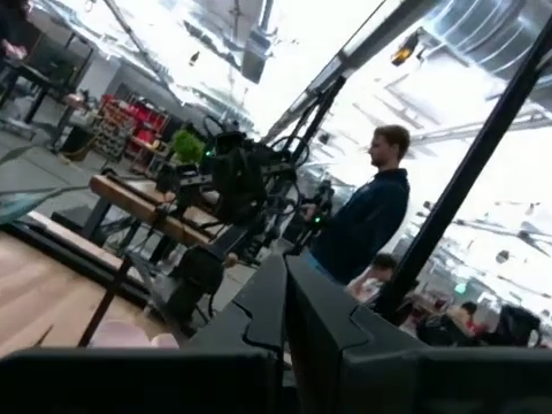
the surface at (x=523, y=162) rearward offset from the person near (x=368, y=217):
1.5 m
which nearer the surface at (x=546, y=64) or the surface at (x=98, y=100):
the surface at (x=546, y=64)
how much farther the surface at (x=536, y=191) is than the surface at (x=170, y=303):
3.4 m
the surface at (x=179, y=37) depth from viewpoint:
5.1 m
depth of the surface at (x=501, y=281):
4.6 m
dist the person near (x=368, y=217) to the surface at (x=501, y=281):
3.2 m
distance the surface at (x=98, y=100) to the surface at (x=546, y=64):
5.2 m
